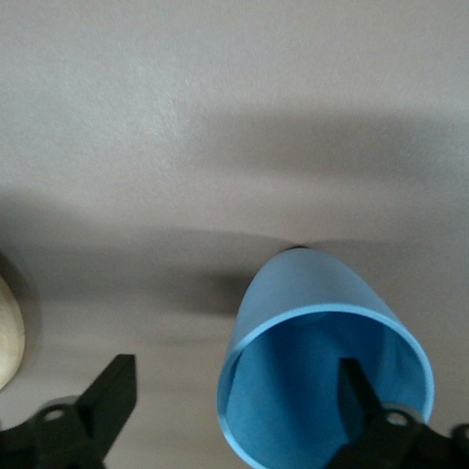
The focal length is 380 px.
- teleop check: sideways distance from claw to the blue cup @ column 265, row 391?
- 12 millimeters to the right
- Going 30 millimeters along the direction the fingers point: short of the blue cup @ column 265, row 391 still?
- No
